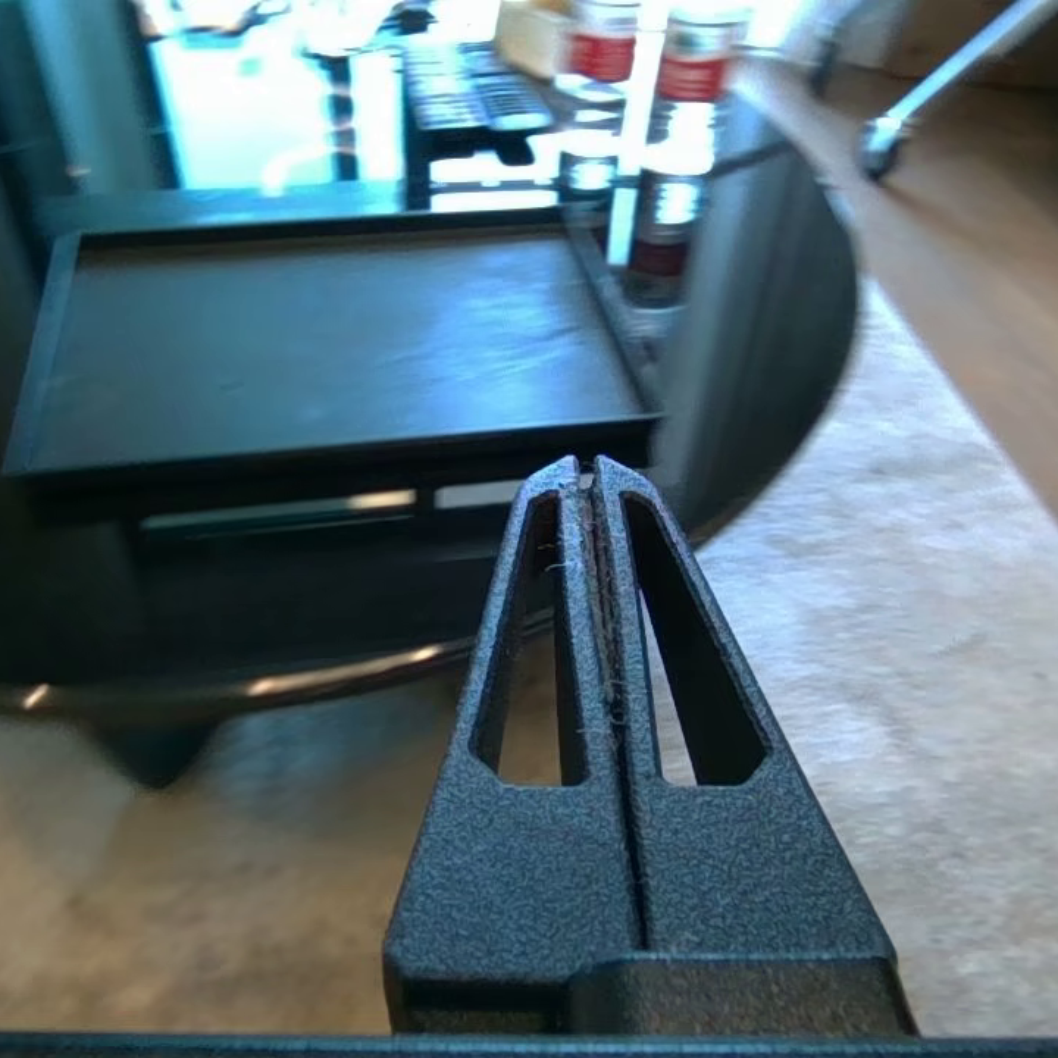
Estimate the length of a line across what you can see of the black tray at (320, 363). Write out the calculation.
Real span ≈ 33.9 cm
Edges: (24, 380), (635, 345)
Apparent span = √((635 − 24)² + (380 − 345)²) = 612 px
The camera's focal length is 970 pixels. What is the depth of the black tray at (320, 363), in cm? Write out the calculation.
Distance = focal length × real span ÷ apparent span = 970 × 33.9 ÷ 612 = 53.7 cm
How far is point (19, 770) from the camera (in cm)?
87.9
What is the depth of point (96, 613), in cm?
42.5
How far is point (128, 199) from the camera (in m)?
0.673
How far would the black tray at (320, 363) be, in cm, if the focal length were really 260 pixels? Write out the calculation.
Distance = focal length × real span ÷ apparent span = 260 × 33.9 ÷ 612 = 14.4 cm
